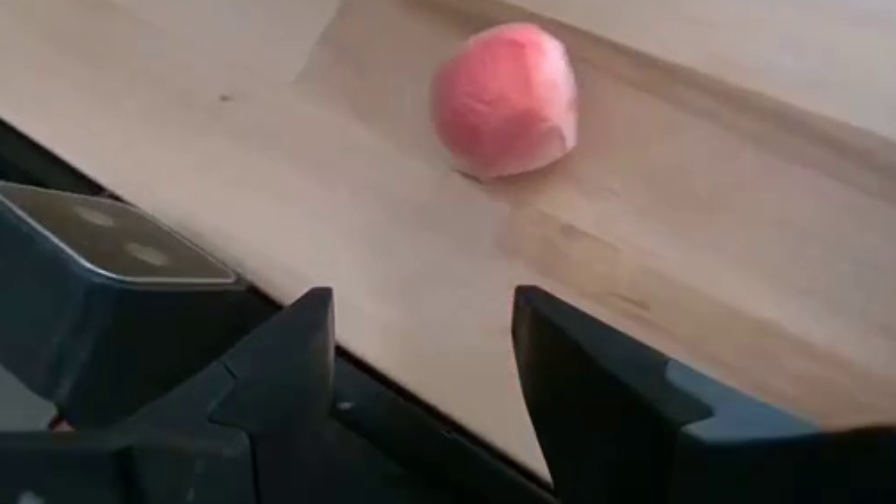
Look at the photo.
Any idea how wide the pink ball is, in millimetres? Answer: 30 mm
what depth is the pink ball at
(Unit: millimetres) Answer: 114 mm
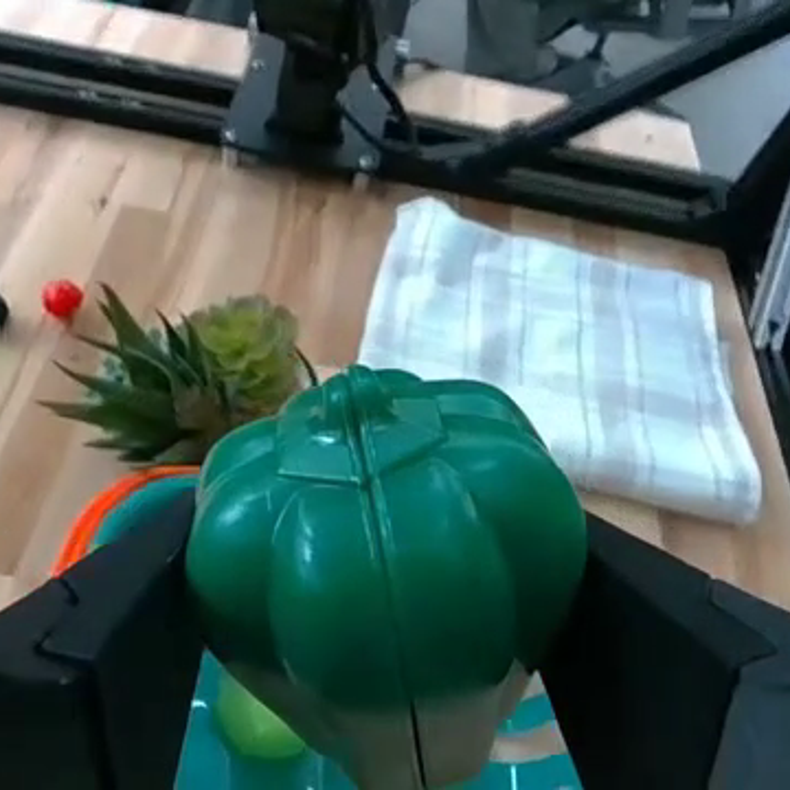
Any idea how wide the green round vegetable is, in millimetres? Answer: 47 mm
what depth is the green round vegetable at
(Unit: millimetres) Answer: 71 mm
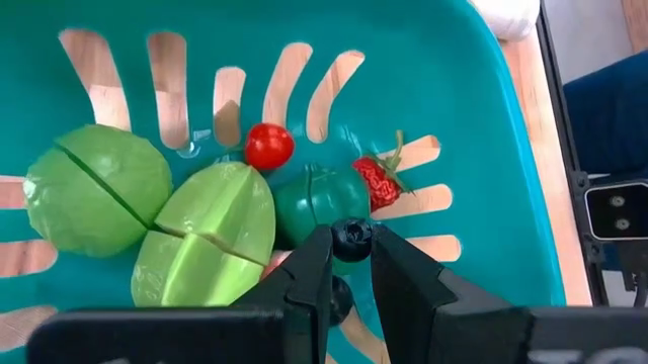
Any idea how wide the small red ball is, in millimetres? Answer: 25 mm
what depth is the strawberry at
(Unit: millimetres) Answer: 171 mm
